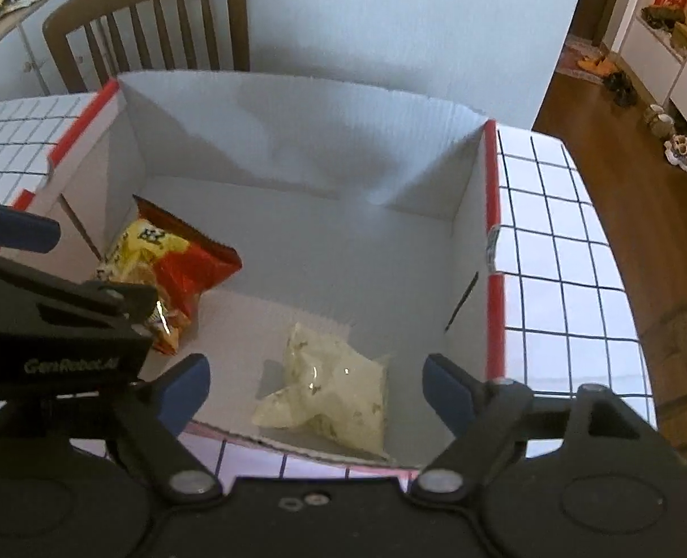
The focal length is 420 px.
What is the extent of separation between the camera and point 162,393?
9.7 centimetres

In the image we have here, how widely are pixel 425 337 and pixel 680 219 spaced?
184.0 cm

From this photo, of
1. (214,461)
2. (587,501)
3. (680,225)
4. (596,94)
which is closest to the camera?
(587,501)

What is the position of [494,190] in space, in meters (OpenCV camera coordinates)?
(0.081, -0.046, 0.212)

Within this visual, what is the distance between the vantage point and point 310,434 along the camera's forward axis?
227 millimetres

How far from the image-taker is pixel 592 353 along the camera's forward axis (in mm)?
275

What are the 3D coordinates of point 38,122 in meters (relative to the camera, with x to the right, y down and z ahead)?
(-0.372, -0.190, 0.390)

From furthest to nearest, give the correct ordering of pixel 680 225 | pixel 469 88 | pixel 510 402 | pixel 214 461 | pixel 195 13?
1. pixel 680 225
2. pixel 469 88
3. pixel 195 13
4. pixel 214 461
5. pixel 510 402

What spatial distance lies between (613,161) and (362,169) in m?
1.792

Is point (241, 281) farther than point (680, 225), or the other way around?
point (680, 225)

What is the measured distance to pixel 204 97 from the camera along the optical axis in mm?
269

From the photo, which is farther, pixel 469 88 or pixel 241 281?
pixel 469 88

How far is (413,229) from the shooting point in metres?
0.323

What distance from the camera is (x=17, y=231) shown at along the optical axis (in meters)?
0.147

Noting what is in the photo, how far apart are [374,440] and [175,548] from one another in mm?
180

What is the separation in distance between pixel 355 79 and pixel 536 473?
115.7 cm

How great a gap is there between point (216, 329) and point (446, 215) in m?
0.193

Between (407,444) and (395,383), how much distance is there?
40mm

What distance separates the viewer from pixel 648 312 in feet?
3.855

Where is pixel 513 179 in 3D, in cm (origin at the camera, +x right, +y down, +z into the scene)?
(15.9, -9.1, 36.2)

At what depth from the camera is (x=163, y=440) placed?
6.6 cm

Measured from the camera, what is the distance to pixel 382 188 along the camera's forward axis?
0.315 metres

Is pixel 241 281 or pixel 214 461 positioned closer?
pixel 214 461
